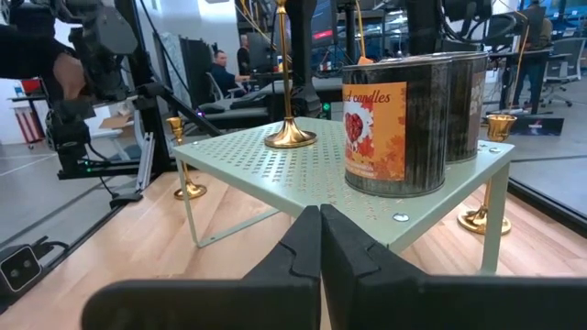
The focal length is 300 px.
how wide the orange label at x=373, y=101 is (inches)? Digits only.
1.6
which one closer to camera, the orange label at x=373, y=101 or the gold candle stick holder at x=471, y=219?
orange label
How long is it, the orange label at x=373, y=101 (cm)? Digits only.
6.3
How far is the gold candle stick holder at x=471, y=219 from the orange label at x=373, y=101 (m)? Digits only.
0.348
